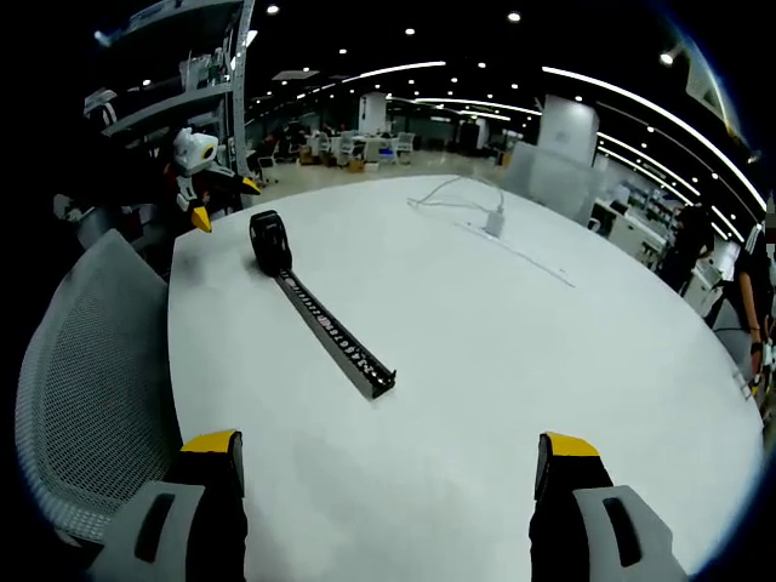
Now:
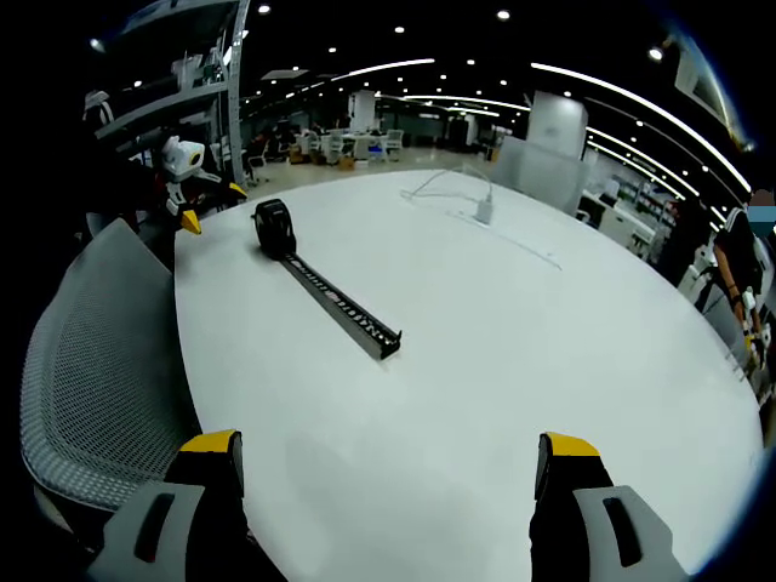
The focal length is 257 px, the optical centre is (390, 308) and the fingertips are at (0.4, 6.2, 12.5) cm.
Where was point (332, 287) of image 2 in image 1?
[326, 312]
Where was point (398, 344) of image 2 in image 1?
[391, 382]
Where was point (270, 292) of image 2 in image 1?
[263, 311]
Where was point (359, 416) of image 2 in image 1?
[352, 441]
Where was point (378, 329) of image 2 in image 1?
[372, 364]
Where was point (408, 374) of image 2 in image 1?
[402, 410]
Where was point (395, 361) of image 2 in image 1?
[388, 401]
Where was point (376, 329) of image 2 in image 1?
[369, 364]
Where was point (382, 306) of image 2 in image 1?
[378, 334]
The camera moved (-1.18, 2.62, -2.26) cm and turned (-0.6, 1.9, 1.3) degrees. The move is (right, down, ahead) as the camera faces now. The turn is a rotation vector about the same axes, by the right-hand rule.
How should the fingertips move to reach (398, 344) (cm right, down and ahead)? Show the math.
Match in image 1: (391, 382)
Lens distortion: small
With the camera's turn undone = (391, 382) rotated by (0.6, -1.9, -1.3) degrees = (384, 379)
Disparity in y = 379 − 344 = 35 px
Pixels from centre = 379 − 308 = 71 px
Depth = (focal length × move down − pixels from centre × move ahead) ÷ disparity = (257 × 2.62 − 71 × (-2.26)) ÷ 35 = (673.34 − (-160.46)) ÷ 35 = 833.8 ÷ 35 = 23.8 cm
Right of the camera = (x − centre x) × depth ÷ focal length = (398 − 390) × 23.8 ÷ 257 = 0.7 cm
Down from the camera = (y − centre y) × depth ÷ focal length = (344 − 308) × 23.8 ÷ 257 = 3.3 cm
Offset = (right, down, depth) − fingertips = (0.7, 3.3, 23.8) − (0.4, 6.2, 12.5) = (0.3, -2.9, 11.3) cm
Is that point where the fingertips would close? no
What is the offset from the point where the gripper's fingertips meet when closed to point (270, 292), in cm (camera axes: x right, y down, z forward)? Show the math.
Match in image 1: (263, 311)
Lens distortion: too large to triangulate
Estimated depth ≈ 29.8 cm
Right of the camera ≈ -15.0 cm
Down from the camera ≈ -2.0 cm
Offset = (right, down, depth) − fingertips = (-15.0, -2.0, 29.8) − (0.4, 6.2, 12.5) = (-15.4, -8.2, 17.3) cm
Is that point where the fingertips would close? no
